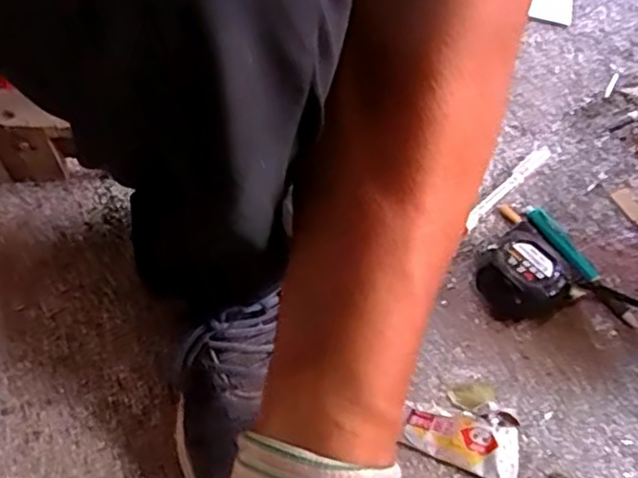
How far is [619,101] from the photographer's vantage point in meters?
0.671

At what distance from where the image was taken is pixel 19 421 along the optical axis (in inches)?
18.89

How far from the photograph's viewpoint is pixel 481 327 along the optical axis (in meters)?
0.536

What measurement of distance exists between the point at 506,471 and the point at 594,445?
0.238 feet

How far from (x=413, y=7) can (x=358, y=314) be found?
0.411 feet

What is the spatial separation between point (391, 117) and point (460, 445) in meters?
0.296

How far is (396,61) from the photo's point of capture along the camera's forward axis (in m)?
0.261

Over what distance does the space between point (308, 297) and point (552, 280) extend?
0.940ft

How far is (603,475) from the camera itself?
1.560 feet

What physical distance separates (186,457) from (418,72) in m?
0.325

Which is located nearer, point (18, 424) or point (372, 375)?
point (372, 375)

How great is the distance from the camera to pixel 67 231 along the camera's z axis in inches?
22.35

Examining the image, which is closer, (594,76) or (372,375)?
(372,375)

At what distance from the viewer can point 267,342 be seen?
446 millimetres

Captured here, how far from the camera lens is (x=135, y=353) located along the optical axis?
1.680ft

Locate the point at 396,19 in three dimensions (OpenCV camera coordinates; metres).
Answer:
(0.030, -0.086, 0.258)

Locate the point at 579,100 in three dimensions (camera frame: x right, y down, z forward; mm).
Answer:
(261, -139, 668)

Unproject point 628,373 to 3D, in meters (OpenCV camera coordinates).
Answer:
(0.241, 0.105, 0.520)

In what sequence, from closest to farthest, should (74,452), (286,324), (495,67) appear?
(495,67) → (286,324) → (74,452)

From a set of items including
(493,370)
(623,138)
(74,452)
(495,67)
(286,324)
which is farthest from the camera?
(623,138)

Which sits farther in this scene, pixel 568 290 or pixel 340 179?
pixel 568 290

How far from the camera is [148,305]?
0.535m

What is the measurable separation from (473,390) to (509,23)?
0.316 metres
